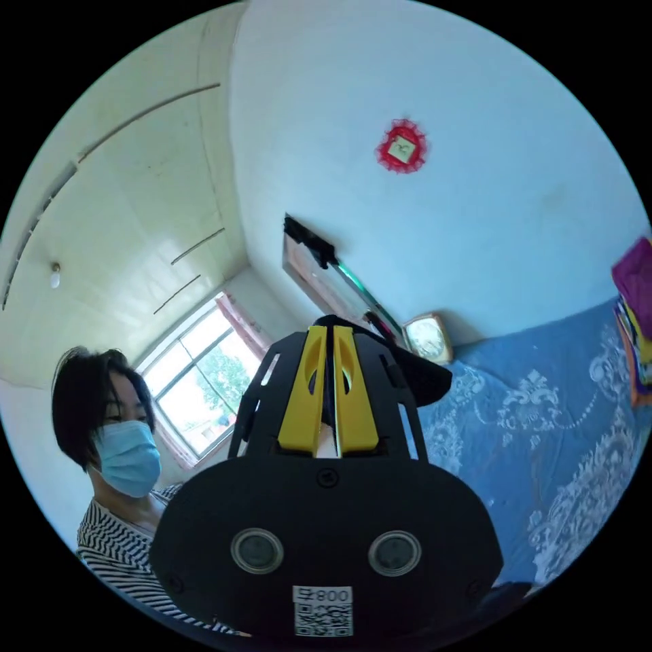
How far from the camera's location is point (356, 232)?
41.48 inches

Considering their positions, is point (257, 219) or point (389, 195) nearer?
point (389, 195)

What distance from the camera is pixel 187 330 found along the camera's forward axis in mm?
3094

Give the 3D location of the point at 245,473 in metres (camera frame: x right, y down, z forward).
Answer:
(-0.024, 0.041, 0.044)

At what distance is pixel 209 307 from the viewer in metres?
3.18

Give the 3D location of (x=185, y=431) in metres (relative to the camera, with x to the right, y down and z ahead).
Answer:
(-2.697, 1.847, 2.710)

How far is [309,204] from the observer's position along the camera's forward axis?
114.2cm

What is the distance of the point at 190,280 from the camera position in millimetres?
2403

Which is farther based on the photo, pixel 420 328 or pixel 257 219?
pixel 257 219

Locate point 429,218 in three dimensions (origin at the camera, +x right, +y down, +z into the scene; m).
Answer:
(0.435, -0.496, 0.676)

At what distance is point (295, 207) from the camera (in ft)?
4.14

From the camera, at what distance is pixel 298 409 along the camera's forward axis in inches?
2.72

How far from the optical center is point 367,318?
1.44 m

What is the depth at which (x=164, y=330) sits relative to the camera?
109.09 inches

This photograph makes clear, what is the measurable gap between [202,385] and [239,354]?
36.84 inches

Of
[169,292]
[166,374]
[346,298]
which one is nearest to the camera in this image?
[346,298]

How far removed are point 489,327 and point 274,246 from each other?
6.998 ft

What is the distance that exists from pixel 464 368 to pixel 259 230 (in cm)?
235.0

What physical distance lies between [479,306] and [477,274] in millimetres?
176

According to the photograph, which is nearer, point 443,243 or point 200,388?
point 443,243

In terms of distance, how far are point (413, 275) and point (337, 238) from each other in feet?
1.89

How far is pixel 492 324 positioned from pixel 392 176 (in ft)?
2.77

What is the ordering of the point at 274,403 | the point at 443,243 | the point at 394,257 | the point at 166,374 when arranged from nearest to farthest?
the point at 274,403, the point at 443,243, the point at 394,257, the point at 166,374
